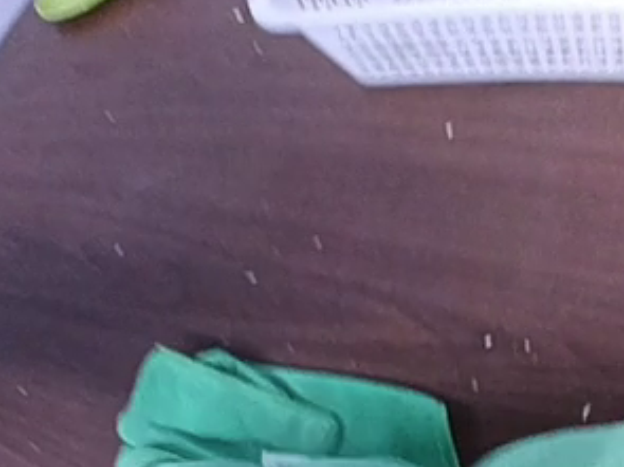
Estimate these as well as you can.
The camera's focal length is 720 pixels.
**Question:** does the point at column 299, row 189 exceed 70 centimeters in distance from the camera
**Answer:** Nope

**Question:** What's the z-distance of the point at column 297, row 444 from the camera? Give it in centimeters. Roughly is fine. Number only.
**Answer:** 37

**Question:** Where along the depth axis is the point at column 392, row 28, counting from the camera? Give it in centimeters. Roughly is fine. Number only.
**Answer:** 41

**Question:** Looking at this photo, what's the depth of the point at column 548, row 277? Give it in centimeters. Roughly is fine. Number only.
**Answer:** 38

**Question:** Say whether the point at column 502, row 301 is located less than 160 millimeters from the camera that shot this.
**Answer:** Nope

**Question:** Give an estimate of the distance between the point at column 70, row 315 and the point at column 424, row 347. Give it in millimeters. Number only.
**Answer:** 268

